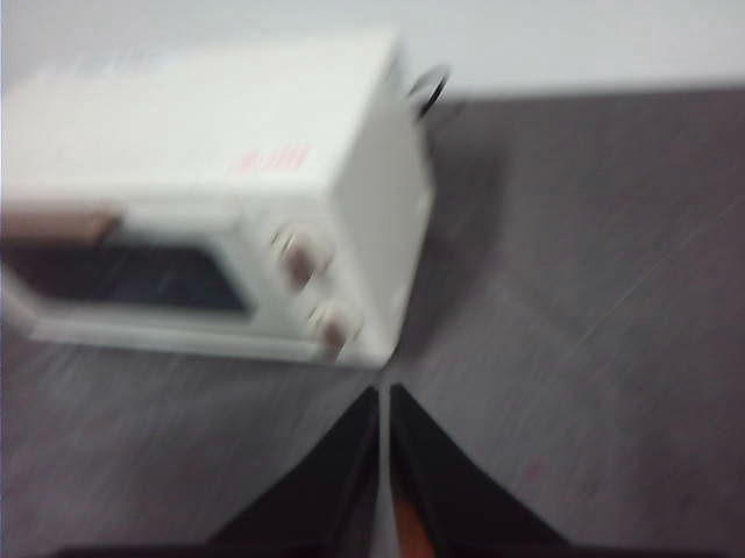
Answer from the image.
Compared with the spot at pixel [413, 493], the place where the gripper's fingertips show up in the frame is higher.
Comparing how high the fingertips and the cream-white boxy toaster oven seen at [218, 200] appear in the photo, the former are lower.
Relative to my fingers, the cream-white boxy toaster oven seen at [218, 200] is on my left.
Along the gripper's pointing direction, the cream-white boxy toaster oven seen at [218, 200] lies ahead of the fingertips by 19.5 cm.
